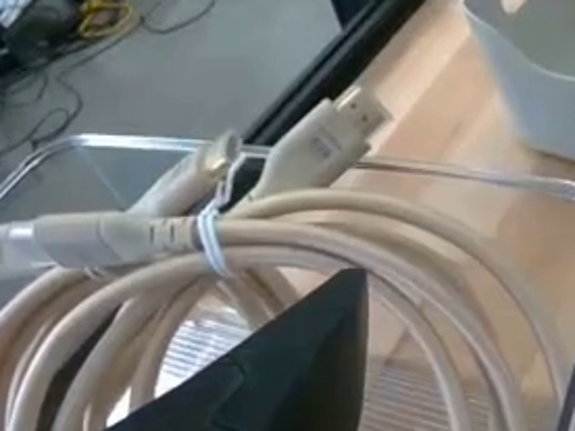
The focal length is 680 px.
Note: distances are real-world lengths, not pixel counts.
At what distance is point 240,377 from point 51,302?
16.3 centimetres

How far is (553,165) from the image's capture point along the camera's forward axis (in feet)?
0.99

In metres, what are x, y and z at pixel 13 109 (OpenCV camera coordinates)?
(-0.951, -0.383, 2.607)

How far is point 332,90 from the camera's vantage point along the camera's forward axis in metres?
0.41

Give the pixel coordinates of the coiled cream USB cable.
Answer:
(280, 252)

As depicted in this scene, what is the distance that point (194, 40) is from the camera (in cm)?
241.6

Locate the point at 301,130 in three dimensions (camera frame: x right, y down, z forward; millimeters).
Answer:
(5, -25, 199)

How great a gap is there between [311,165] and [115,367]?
3.33 inches

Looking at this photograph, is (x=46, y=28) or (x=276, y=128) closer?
(x=276, y=128)

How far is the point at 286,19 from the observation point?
2.26m

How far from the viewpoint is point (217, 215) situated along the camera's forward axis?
19.9 centimetres

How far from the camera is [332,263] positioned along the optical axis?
185mm

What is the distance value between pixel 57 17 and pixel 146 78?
677mm

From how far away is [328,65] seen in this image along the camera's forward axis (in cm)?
41.0

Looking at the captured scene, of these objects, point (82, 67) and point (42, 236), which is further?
point (82, 67)

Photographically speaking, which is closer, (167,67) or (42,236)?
(42,236)

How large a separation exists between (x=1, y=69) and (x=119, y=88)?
0.67 meters

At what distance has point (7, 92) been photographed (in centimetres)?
270.1
